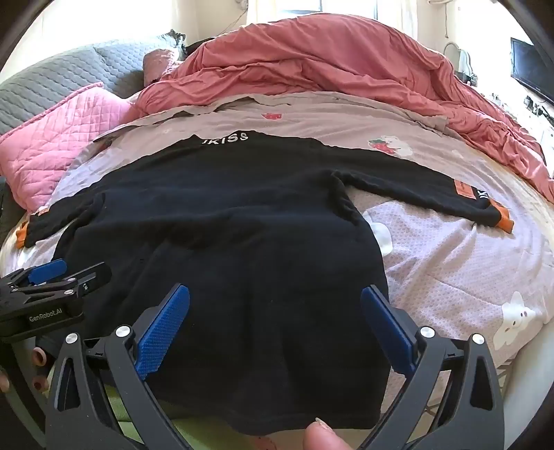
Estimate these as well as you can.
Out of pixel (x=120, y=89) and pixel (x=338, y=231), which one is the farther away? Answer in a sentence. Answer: Of pixel (x=120, y=89) and pixel (x=338, y=231), the more distant from the viewpoint is pixel (x=120, y=89).
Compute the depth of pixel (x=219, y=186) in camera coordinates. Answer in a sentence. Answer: The picture puts pixel (x=219, y=186) at a depth of 284 millimeters.
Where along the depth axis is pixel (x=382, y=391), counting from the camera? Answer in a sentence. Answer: In this image, the depth of pixel (x=382, y=391) is roughly 104 millimeters.
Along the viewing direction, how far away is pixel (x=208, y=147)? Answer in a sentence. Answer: The range from the camera to pixel (x=208, y=147) is 381 millimeters.
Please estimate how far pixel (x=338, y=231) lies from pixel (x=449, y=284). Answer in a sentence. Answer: A straight line from pixel (x=338, y=231) to pixel (x=449, y=284) would be 132 millimeters long.
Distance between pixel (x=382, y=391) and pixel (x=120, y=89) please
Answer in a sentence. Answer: A string stretched from pixel (x=382, y=391) to pixel (x=120, y=89) would measure 1485 millimeters.
